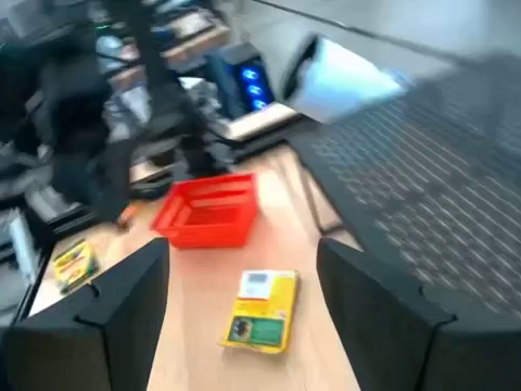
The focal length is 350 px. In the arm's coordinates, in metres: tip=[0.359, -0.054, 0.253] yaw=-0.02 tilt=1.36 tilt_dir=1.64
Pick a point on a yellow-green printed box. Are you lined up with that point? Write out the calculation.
Yellow-green printed box: pixel (262, 311)
Going straight down, the gripper lands: below the image
Gap right in the image ≈ -0.061 m
Gap up in the image ≈ 0.177 m
Image right, in the arm's axes = (cos(yaw), sin(yaw)) = (cos(-0.02), sin(-0.02)) = (1.000, -0.020)
Image up, in the arm's axes = (-sin(yaw), cos(yaw)) = (0.020, 1.000)
Move = gap right * image right + gap up * image up = -0.061 * (1.000, -0.020) + 0.177 * (0.020, 1.000) = (-0.057, 0.178) m
Goal = tip + move = (0.359, -0.054) + (-0.057, 0.178) = (0.302, 0.124) m
Distance to move = sqrt((-0.057)^2 + 0.178^2) = 0.187 m
Lined up (within 0.02 m)? 0.187 >= 0.02, so no
